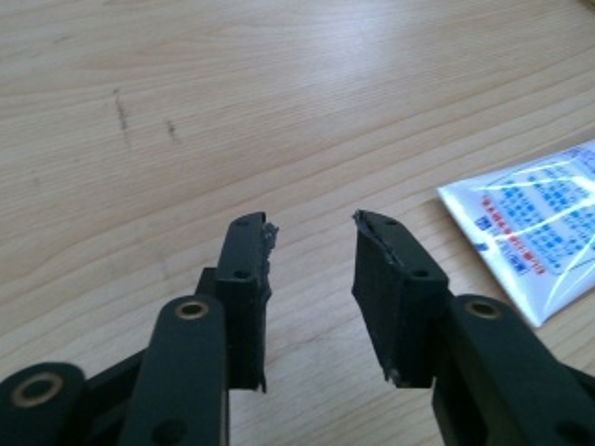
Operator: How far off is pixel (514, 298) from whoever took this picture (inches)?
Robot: 5.8 inches
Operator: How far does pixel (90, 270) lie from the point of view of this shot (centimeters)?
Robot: 15.2 centimeters
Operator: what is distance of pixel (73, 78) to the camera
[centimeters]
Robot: 20.6 centimeters
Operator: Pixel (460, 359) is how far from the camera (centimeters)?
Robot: 6.8 centimeters
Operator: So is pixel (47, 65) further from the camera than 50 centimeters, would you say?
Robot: no
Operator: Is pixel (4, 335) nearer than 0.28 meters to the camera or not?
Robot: yes
